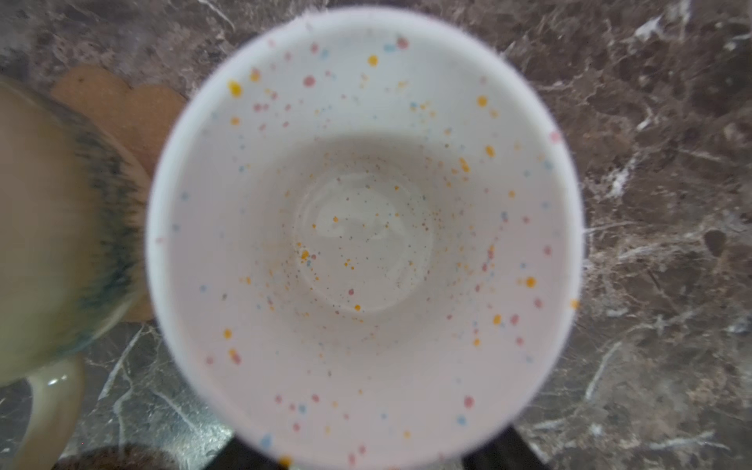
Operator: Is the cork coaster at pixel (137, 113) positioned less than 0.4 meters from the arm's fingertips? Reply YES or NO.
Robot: YES
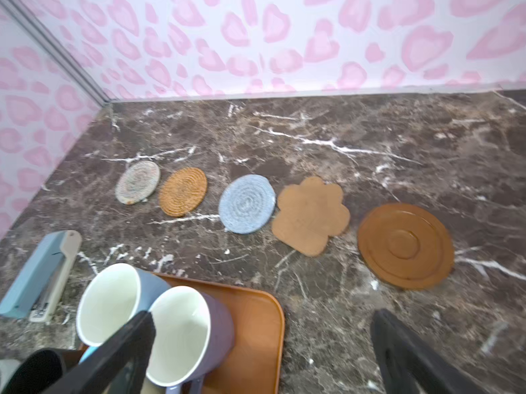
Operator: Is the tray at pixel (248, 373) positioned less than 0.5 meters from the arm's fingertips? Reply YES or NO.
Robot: YES
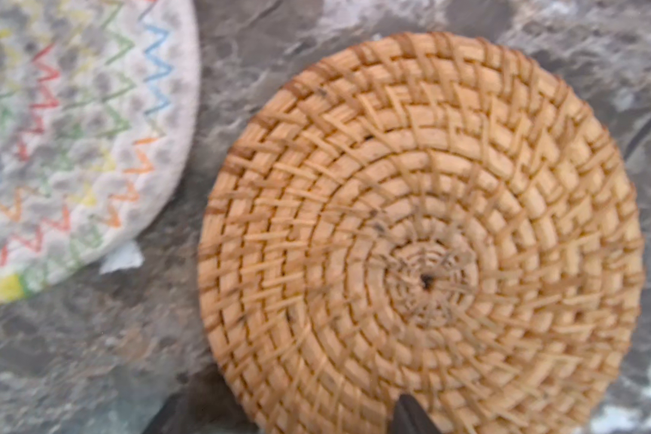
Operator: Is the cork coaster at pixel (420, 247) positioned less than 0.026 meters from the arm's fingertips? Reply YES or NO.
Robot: NO
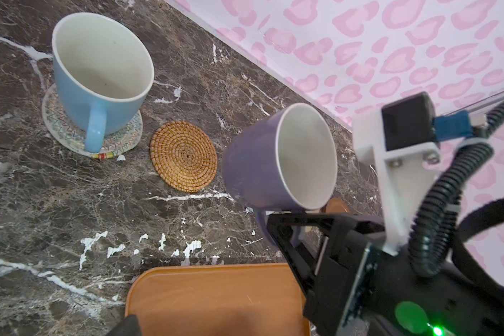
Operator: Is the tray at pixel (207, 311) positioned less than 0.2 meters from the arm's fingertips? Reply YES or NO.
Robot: NO
